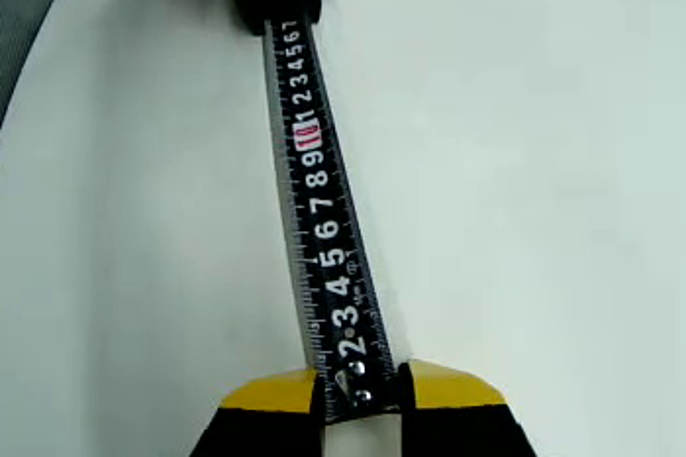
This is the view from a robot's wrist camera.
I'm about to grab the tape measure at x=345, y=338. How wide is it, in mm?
25 millimetres
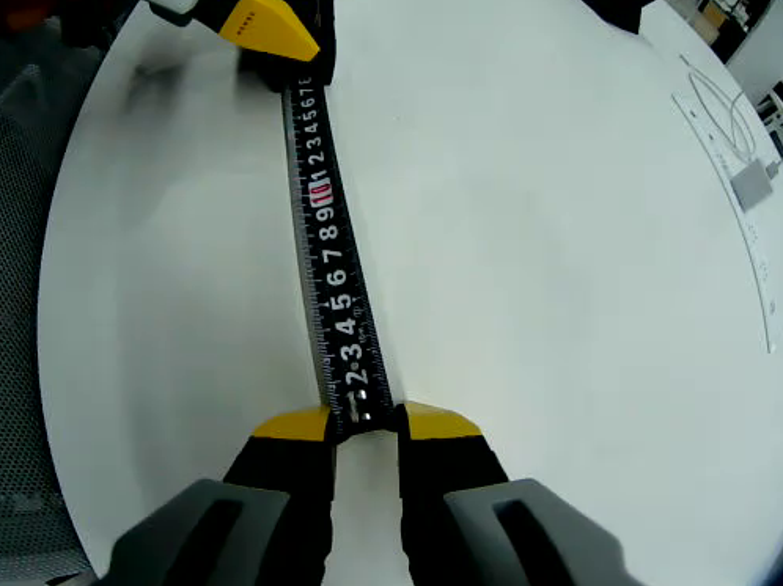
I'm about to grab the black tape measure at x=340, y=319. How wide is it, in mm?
25 millimetres
